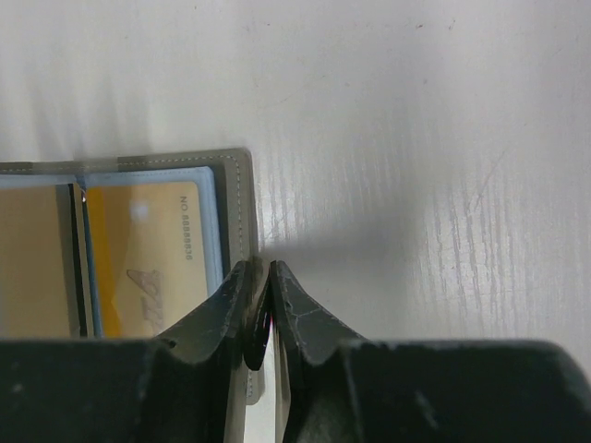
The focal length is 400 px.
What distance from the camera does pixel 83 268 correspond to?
15.8cm

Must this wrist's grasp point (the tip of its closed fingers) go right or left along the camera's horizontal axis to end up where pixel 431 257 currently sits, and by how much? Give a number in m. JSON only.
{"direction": "right", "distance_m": 0.060}

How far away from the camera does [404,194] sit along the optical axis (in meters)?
0.140

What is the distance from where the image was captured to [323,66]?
0.140 metres

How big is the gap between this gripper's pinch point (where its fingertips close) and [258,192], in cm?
2.9

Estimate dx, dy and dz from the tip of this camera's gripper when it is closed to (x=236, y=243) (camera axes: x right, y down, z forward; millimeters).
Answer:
(-9, -9, 2)

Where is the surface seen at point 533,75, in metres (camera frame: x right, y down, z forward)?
(0.072, -0.044, 0.126)

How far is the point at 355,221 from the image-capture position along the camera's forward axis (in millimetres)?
145

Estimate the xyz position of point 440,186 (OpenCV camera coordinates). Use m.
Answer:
(0.048, -0.012, 0.137)

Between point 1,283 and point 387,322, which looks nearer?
point 1,283

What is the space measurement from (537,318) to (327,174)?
0.083 meters

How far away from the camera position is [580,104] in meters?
0.125

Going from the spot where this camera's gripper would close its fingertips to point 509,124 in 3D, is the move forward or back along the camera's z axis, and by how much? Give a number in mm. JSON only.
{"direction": "back", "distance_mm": 19}

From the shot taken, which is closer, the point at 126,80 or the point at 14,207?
the point at 14,207

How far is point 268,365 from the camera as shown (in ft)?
0.526

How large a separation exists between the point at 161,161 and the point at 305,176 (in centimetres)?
6.0

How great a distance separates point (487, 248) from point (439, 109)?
0.048 meters

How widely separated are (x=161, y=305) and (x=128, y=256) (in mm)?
24

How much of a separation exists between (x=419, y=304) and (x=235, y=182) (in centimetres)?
8.0

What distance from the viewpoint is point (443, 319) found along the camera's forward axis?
142mm

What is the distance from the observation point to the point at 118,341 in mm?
33

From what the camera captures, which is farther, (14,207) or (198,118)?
(198,118)

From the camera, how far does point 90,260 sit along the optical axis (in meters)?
0.159

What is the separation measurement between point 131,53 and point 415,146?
117mm

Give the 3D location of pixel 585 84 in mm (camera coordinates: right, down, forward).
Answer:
(85, -40, 124)
